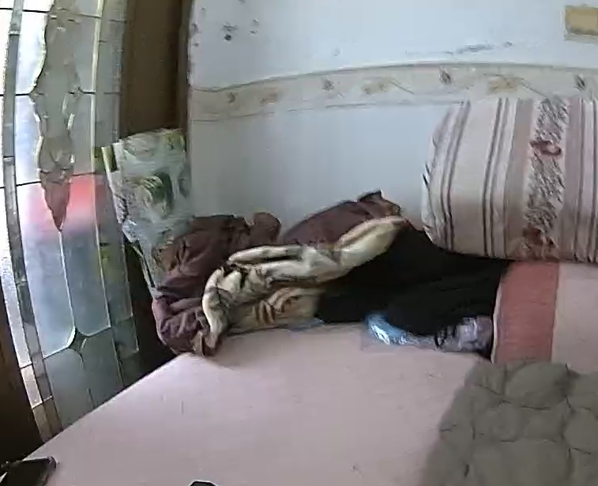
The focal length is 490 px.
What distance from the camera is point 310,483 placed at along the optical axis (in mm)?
499

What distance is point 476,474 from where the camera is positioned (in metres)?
0.358

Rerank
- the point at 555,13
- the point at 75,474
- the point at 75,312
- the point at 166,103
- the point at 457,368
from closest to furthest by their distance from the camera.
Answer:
the point at 75,474, the point at 457,368, the point at 555,13, the point at 75,312, the point at 166,103

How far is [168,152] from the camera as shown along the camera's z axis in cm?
118.3

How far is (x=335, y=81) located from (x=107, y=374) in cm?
90.3

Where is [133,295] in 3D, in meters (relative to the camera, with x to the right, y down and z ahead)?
(-0.432, 0.116, 1.206)

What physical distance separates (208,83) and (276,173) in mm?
357

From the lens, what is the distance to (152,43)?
1173 mm

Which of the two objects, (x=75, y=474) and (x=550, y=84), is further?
(x=550, y=84)

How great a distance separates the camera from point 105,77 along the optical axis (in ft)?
3.522

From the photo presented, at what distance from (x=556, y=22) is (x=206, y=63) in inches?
35.79

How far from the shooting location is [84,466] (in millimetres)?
545

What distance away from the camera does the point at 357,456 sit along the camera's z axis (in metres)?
0.543

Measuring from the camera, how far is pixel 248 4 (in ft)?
4.157

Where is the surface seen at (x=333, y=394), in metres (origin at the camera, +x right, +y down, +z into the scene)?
(0.049, 0.227, 0.707)

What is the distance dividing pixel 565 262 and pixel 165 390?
730 mm

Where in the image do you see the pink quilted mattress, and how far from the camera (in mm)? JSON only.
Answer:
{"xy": [309, 452], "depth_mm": 561}

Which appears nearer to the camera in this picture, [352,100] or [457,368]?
[457,368]
